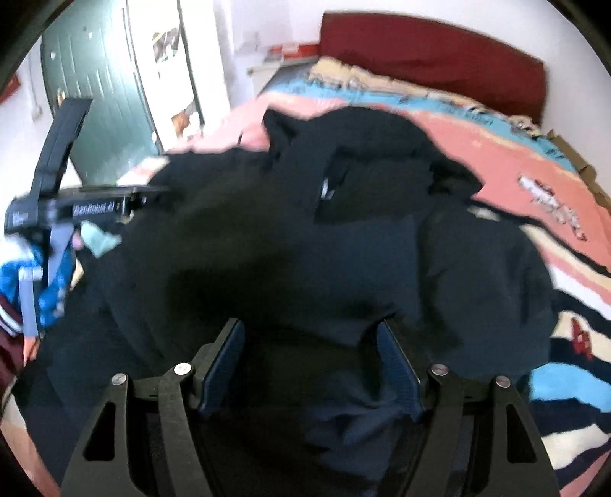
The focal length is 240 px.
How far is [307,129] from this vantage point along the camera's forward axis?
35.7 cm

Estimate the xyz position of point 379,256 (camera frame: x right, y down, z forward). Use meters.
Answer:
(0.049, -0.003, 0.162)

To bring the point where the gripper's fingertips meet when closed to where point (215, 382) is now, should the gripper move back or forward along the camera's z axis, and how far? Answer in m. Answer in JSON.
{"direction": "back", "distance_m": 0.058}

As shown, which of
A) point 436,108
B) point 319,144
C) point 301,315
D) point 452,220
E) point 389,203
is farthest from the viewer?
point 436,108

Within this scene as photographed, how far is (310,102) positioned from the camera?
2.414 feet

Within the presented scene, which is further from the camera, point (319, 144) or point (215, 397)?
point (319, 144)

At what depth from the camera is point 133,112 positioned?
119.4 centimetres

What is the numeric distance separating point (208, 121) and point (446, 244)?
60.13 inches

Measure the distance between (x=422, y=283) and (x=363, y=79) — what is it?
1353 mm

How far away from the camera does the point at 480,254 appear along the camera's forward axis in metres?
0.15

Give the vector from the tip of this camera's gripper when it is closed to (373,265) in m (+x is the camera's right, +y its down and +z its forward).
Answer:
(0.042, -0.034, 0.029)

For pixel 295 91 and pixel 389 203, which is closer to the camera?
pixel 389 203

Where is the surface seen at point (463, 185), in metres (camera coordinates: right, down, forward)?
(0.230, -0.113, 0.291)

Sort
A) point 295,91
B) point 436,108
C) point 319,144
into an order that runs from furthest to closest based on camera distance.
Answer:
point 295,91 > point 436,108 > point 319,144

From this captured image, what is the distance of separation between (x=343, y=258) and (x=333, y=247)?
0.01m

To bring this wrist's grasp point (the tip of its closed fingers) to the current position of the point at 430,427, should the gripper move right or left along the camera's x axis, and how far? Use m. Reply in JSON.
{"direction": "right", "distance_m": 0.032}

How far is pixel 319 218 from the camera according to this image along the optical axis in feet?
0.89

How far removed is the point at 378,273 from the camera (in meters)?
0.16

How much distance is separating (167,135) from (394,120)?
2.13 m

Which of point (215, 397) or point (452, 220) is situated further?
point (452, 220)

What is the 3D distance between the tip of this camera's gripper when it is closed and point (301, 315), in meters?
0.01

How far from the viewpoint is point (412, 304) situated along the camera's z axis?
0.15 meters

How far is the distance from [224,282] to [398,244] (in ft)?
0.41

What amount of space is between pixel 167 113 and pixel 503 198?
7.915ft

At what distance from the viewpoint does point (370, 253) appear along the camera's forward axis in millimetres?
163

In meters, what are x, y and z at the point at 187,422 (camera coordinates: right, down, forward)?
(-0.034, 0.044, 0.047)

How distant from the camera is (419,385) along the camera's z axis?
0.07 m
